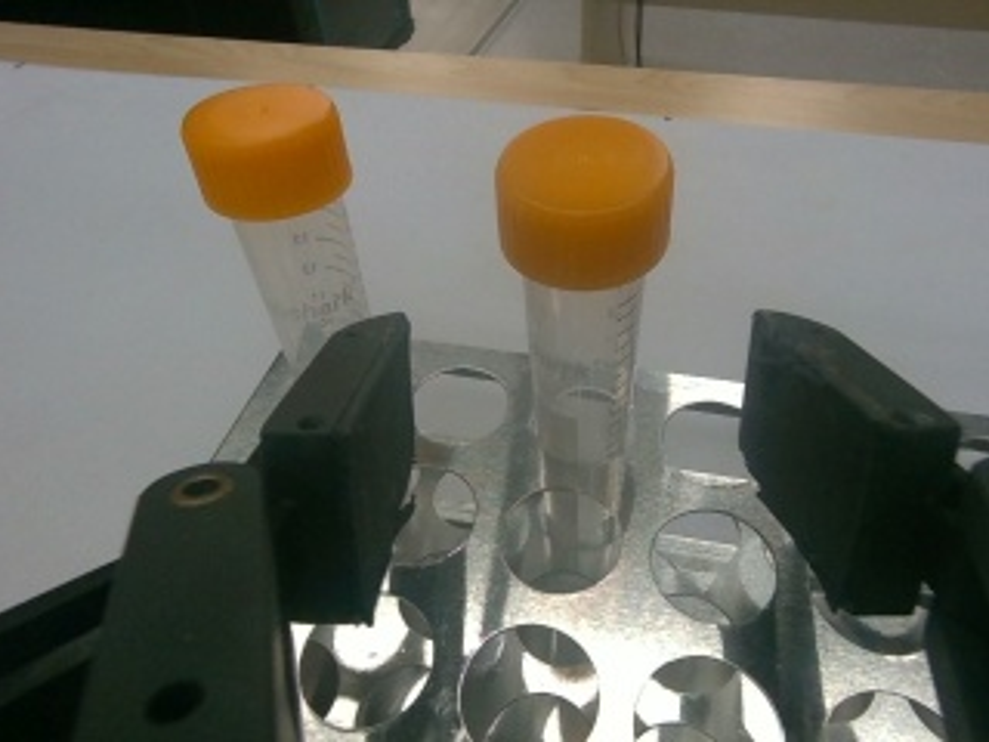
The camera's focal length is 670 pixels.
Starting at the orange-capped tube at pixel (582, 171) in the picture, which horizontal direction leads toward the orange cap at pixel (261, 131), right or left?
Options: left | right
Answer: left
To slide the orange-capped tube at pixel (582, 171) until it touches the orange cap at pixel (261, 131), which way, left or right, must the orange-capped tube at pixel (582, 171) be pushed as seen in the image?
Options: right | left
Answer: left
